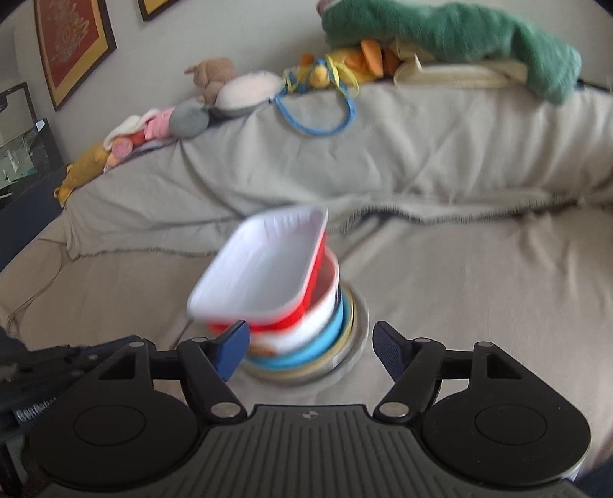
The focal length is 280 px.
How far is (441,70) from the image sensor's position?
409 millimetres

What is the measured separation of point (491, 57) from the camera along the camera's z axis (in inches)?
13.84

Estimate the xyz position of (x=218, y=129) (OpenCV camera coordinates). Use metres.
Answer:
(-0.229, -0.321, 0.636)

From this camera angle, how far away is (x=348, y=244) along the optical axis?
1.731ft

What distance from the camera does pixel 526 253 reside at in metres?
0.37

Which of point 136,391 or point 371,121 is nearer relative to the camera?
point 136,391

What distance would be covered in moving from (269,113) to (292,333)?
523 millimetres

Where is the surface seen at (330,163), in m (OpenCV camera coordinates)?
(0.046, -0.208, 0.606)

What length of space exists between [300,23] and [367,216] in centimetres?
58.2

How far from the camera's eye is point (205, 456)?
0.138 ft

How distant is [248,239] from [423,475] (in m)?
0.33

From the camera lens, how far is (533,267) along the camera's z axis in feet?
1.14

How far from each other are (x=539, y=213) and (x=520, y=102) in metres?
0.23

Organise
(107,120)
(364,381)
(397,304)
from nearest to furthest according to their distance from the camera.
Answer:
1. (364,381)
2. (397,304)
3. (107,120)

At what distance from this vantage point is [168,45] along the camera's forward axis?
0.69 m

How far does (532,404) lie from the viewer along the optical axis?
48mm

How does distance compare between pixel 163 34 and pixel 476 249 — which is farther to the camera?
pixel 163 34

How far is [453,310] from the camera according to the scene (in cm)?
34.6

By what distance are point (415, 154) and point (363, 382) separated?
45.1 cm

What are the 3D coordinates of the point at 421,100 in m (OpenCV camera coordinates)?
(0.222, -0.314, 0.475)

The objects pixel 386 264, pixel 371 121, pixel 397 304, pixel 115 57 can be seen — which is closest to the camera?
pixel 397 304

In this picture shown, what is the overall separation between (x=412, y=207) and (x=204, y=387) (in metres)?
0.54

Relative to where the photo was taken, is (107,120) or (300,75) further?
(107,120)
